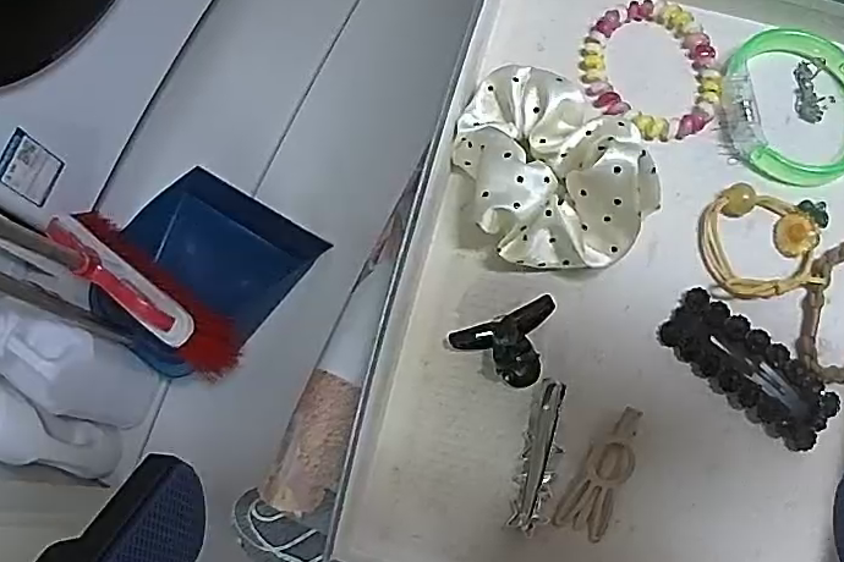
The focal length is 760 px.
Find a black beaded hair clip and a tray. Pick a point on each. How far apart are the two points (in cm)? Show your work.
Black beaded hair clip: at (721, 346), depth ≈ 29.8 cm
Tray: at (713, 561), depth ≈ 28.0 cm
Difference in the image plane ≈ 8.7 cm
Depth difference = 29.8 - 28.0 = 1.8 cm
Straight-line distance = √(difference in the image plane² + depth difference²) = √(8.7² + 1.8²) = 8.9 cm
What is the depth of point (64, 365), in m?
0.707
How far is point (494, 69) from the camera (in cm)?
34.9
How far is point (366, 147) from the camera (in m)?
0.984
